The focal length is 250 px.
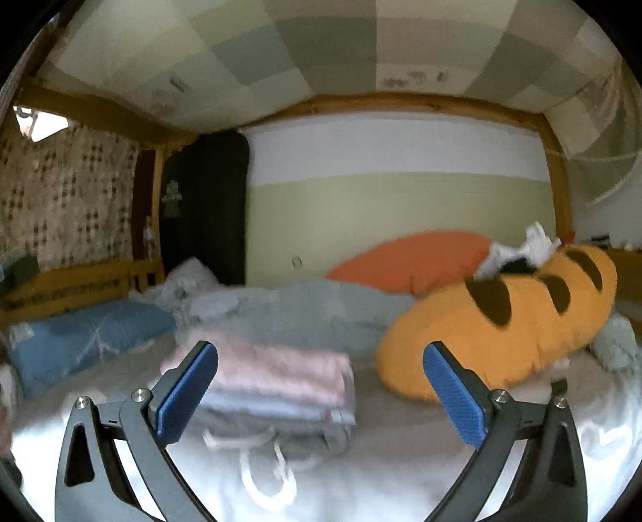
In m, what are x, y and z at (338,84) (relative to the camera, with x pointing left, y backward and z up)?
(-0.065, -0.708, 0.676)

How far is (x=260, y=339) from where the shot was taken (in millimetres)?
647

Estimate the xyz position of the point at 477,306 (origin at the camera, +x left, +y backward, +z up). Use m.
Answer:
(-0.266, -0.357, -0.061)

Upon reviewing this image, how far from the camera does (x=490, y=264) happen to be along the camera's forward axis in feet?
1.664

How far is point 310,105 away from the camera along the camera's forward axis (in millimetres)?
874

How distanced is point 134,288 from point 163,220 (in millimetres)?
366

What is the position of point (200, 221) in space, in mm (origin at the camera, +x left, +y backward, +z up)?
(538, -995, 222)

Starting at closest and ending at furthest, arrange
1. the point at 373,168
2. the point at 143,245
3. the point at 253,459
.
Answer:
the point at 253,459 → the point at 373,168 → the point at 143,245

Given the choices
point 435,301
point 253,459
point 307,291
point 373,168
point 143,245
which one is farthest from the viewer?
point 143,245

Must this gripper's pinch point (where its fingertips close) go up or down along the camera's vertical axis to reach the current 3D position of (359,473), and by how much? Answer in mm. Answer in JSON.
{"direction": "down", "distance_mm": 225}

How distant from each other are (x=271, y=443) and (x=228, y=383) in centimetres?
11.0

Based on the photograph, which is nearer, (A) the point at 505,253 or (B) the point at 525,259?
(B) the point at 525,259

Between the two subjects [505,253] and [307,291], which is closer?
[505,253]

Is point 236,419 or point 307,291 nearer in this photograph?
point 236,419

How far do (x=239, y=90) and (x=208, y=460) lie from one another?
3.140 ft

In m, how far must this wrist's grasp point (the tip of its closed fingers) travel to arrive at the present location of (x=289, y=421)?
0.240

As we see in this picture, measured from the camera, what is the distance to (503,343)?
0.317m

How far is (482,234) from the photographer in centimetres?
85.9

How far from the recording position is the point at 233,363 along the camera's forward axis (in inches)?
12.92

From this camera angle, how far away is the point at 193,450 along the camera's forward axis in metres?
0.258

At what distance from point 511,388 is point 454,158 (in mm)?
894

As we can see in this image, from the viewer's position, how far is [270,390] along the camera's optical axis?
0.992 feet

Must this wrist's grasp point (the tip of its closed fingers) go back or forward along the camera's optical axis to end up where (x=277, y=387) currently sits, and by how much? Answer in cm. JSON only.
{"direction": "forward", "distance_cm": 17.6}

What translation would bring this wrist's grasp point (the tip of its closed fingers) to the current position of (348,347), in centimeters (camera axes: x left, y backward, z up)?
(-7.0, -48.9, -16.2)

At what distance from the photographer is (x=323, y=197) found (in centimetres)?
96.2

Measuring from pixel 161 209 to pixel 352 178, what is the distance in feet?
3.016

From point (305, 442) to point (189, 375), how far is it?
0.304 m
